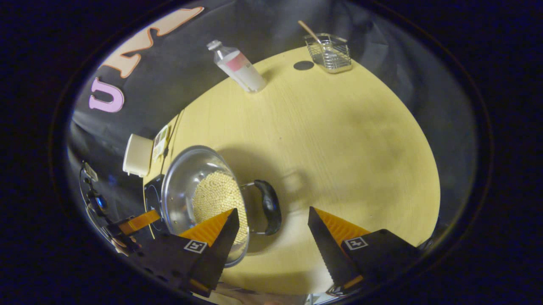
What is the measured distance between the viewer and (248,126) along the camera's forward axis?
284 millimetres

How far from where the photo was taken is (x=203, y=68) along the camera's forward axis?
1.038 ft

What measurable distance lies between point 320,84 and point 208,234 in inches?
12.97

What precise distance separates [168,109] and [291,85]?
526mm

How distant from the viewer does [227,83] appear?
0.383 meters

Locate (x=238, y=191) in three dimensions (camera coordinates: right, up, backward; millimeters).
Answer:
(-63, -76, -243)

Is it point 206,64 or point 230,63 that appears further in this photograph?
point 206,64

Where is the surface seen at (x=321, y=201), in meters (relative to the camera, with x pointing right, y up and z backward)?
(0.075, -0.077, -0.185)

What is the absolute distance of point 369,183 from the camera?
16.2cm

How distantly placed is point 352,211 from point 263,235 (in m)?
0.156

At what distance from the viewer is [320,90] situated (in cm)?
23.8

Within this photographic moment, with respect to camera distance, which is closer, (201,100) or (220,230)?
(220,230)

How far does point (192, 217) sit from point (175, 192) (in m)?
0.083

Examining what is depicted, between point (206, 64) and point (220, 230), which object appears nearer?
point (220, 230)

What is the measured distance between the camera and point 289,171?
21.9 cm

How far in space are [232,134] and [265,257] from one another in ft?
0.986

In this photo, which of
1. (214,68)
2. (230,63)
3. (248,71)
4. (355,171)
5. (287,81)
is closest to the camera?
(355,171)

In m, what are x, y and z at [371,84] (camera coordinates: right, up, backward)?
(0.213, 0.175, -0.193)

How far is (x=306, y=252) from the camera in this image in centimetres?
16.6

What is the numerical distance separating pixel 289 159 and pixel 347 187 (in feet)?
0.346

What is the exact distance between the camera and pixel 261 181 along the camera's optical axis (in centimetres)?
15.5

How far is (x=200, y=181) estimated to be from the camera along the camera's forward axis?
0.295 meters

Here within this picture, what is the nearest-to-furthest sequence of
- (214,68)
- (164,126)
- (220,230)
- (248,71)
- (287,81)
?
1. (220,230)
2. (248,71)
3. (287,81)
4. (214,68)
5. (164,126)
